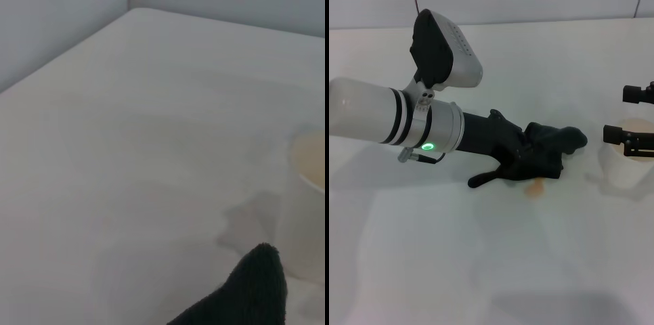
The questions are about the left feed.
How far off is the surface at (56, 245) from whoever took this picture? A rough figure will do. Spell it out.
=> eleven inches
Is the surface at (189, 17) at a shallower depth than the surface at (32, 209)?
=> no
Tell me the distance from the camera to the surface at (62, 38). A rough figure will do. Spell it out.
=> twenty-two inches
